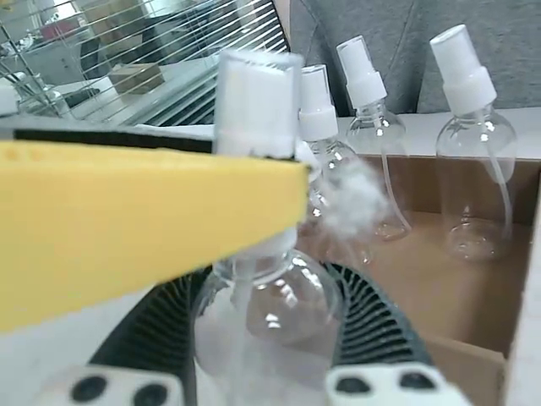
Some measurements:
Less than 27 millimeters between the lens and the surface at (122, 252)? no
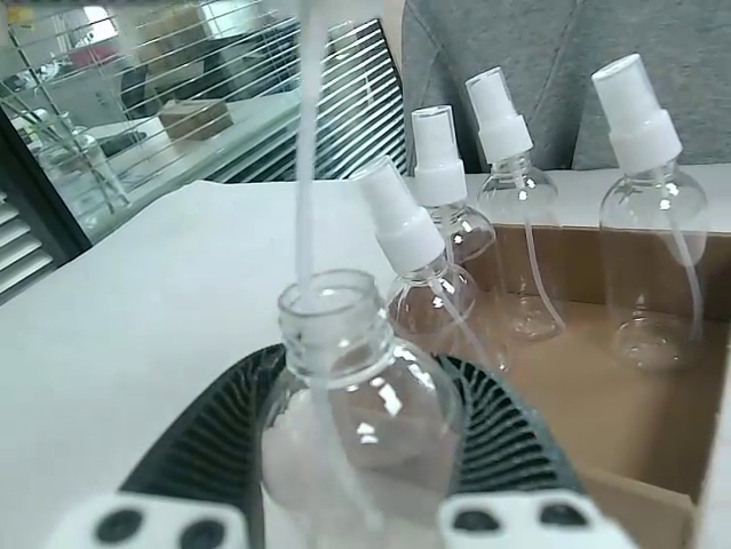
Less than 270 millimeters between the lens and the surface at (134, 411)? no
